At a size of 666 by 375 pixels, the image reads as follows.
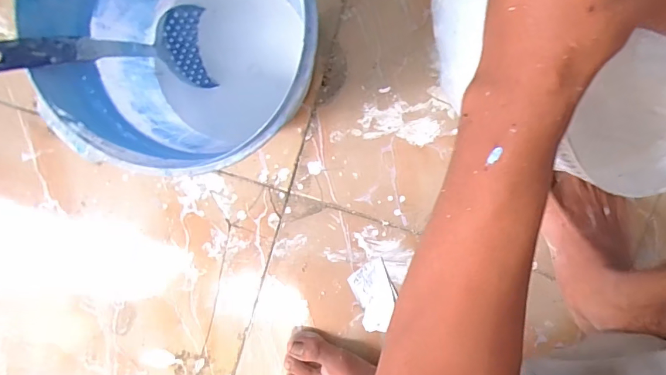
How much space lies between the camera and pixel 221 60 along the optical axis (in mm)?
472

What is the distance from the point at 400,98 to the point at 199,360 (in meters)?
0.414

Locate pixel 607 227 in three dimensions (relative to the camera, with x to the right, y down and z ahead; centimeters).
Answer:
(28.5, 4.1, 44.6)

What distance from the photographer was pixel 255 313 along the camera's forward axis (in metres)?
0.544

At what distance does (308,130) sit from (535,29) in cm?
31.8

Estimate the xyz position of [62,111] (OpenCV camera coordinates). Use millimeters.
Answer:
(-198, -56, 318)

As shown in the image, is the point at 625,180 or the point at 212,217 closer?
the point at 625,180

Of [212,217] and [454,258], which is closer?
[454,258]

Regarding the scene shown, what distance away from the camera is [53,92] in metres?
0.319

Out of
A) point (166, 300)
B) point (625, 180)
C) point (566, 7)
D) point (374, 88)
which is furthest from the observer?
point (166, 300)

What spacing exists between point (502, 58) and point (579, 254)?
0.306 meters

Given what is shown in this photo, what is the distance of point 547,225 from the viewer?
48.2 centimetres

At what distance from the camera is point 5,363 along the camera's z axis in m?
0.585

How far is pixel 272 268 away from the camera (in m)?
0.537

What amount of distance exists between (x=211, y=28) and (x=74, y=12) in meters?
0.140

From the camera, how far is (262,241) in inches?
20.83

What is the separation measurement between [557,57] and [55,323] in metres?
0.641

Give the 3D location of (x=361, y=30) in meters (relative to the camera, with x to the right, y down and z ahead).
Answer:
(0.032, -0.176, 0.487)

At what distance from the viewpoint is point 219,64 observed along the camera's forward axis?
0.473 metres

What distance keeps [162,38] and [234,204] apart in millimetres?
198

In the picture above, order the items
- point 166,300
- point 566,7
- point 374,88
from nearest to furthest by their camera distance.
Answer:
point 566,7
point 374,88
point 166,300

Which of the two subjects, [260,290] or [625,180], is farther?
[260,290]

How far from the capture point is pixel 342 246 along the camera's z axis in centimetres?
52.2
